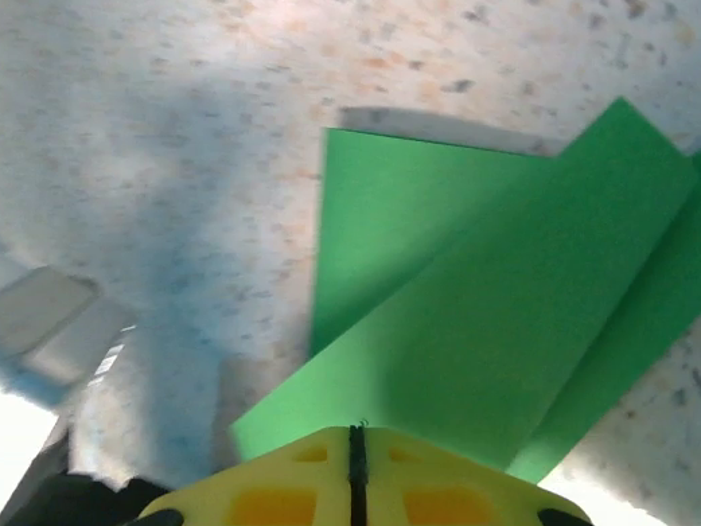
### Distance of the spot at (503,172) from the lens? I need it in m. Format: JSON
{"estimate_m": 0.096}

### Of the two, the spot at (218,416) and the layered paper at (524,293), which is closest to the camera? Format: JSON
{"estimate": "layered paper at (524,293)"}

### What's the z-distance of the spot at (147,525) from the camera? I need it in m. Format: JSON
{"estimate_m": 0.060}

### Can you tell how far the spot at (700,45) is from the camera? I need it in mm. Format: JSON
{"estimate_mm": 76}

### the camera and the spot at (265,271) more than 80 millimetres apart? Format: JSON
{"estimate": true}

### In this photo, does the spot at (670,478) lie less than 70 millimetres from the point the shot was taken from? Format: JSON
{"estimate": false}

